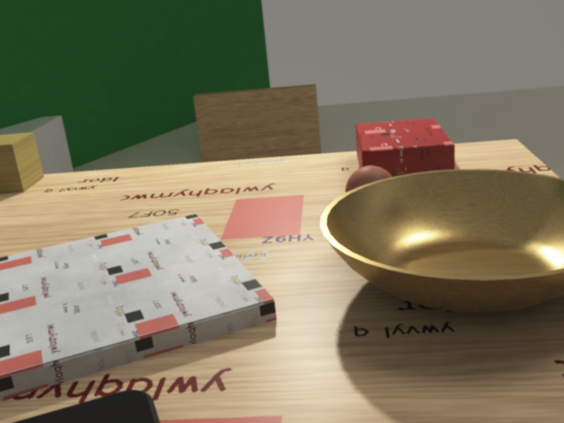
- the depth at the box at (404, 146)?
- 48.6 cm
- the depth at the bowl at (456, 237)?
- 37.8 cm
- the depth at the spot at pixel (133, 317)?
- 31.1 cm
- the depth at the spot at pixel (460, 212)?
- 38.7 cm
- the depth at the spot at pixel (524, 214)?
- 37.0 cm
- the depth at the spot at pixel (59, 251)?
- 40.2 cm
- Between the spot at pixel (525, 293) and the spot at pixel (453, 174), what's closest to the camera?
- the spot at pixel (525, 293)
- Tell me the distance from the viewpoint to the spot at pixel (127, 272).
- 36.2 cm
